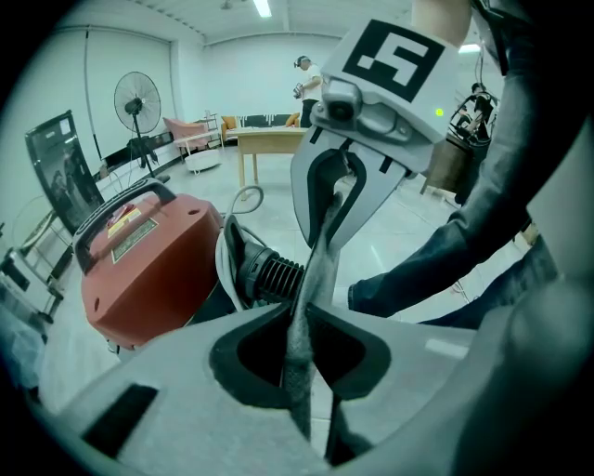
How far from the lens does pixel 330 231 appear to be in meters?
0.127

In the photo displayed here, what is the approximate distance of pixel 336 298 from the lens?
0.501 m

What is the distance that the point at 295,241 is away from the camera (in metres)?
0.722

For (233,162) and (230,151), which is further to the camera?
(230,151)

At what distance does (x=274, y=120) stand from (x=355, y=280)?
3.859 metres

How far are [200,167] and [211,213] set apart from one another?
6.154ft

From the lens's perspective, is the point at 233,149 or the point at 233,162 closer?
the point at 233,162

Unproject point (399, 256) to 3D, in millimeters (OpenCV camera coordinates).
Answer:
(555, 123, 661)

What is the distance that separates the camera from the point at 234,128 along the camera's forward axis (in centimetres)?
261.0

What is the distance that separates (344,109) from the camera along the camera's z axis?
0.255 ft

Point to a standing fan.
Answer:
(137, 98)

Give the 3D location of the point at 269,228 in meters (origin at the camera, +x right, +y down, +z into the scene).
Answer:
(-0.160, -0.031, 0.788)

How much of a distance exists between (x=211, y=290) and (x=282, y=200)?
93.7 centimetres

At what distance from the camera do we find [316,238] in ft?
0.437

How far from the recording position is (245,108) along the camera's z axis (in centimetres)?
261.2

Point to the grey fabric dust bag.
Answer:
(311, 280)

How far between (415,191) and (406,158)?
6.260 feet

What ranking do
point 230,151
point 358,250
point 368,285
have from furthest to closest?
point 230,151 → point 358,250 → point 368,285

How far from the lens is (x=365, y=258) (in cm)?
64.8

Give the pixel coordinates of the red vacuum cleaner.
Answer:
(149, 256)
